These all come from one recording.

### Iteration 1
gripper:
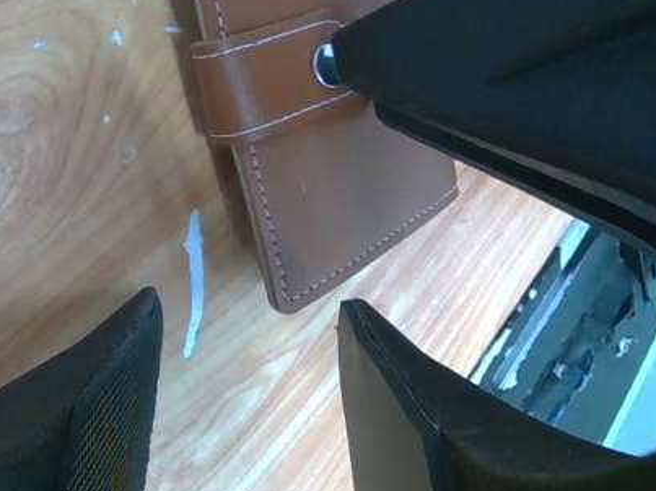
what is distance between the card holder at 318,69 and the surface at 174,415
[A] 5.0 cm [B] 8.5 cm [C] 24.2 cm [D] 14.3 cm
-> B
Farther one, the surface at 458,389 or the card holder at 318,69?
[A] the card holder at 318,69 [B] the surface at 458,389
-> A
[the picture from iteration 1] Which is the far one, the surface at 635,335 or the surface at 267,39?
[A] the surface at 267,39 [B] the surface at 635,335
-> B
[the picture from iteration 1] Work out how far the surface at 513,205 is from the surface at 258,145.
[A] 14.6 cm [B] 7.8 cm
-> A

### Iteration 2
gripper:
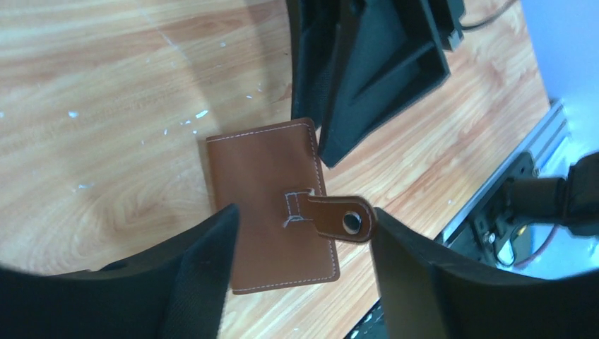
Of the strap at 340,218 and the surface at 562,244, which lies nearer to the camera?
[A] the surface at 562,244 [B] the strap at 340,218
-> B
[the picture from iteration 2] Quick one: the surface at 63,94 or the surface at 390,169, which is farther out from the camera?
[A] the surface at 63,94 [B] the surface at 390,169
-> B
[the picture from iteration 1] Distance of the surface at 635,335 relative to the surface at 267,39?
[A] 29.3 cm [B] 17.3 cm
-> A

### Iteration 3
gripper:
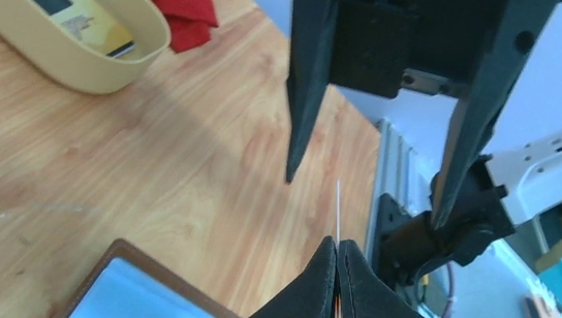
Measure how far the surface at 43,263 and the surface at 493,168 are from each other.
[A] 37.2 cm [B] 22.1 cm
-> A
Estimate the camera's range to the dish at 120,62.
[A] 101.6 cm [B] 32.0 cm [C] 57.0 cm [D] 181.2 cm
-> B
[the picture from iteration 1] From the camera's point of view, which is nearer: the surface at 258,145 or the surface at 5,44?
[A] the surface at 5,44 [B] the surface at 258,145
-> A
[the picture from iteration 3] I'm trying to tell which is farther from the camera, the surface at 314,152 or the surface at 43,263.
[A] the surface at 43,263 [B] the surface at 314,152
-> B
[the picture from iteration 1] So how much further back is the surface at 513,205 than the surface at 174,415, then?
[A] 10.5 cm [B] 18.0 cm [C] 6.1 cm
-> A
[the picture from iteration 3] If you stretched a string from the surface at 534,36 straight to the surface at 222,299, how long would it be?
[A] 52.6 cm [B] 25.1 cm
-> B
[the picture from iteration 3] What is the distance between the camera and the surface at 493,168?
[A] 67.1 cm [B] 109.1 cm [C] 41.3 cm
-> C
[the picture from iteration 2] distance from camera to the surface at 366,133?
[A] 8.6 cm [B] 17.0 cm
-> B
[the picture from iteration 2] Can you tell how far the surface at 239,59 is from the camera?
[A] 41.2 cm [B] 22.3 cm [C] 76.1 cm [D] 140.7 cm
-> B
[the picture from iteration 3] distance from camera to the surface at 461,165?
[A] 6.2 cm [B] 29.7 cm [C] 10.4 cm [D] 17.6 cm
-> D
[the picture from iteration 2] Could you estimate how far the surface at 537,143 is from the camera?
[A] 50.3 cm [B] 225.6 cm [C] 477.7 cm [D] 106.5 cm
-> A
